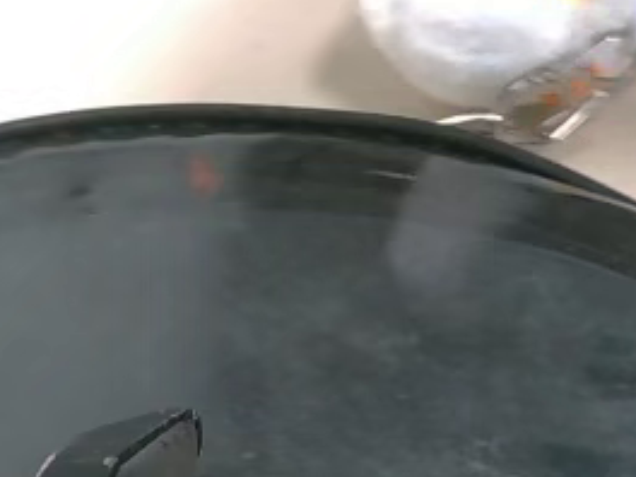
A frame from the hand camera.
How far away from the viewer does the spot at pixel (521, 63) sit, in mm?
158
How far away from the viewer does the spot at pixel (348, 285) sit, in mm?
130
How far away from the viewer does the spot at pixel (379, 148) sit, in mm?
146
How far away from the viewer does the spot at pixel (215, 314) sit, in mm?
130
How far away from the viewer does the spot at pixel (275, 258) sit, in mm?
135
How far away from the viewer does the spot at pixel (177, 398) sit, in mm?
122
